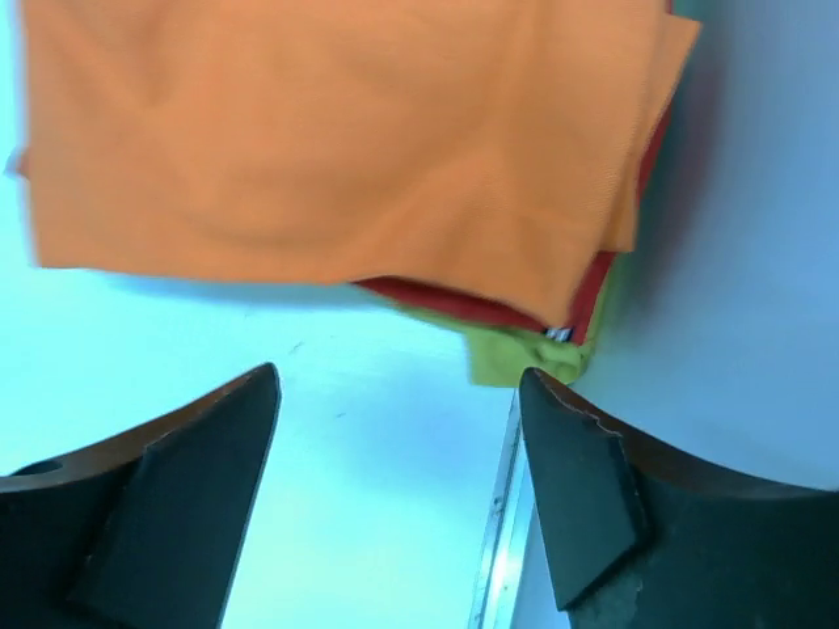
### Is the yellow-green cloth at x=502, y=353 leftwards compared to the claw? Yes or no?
no

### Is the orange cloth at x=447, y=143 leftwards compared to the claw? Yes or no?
no

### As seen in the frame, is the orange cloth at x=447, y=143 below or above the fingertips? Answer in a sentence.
The orange cloth at x=447, y=143 appears above the fingertips in the frame.

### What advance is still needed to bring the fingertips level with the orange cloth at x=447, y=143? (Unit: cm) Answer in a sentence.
The forward distance from the fingertips along the tool axis to the orange cloth at x=447, y=143 is 15.4 centimetres.

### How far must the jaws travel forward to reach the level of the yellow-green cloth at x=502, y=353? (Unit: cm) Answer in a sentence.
To be level with the yellow-green cloth at x=502, y=353, the gripper must still advance 13.8 centimetres.

